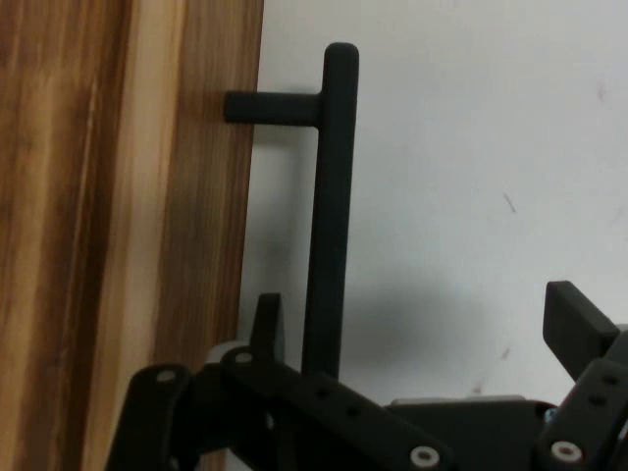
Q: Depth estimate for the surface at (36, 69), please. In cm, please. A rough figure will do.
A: 18 cm
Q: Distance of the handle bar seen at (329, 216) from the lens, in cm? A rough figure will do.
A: 24 cm
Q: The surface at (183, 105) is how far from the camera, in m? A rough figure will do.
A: 0.20 m
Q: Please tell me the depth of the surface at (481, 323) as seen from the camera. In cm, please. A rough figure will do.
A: 28 cm
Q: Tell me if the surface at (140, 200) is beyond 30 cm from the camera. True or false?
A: false
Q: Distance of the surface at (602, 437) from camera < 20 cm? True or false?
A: true
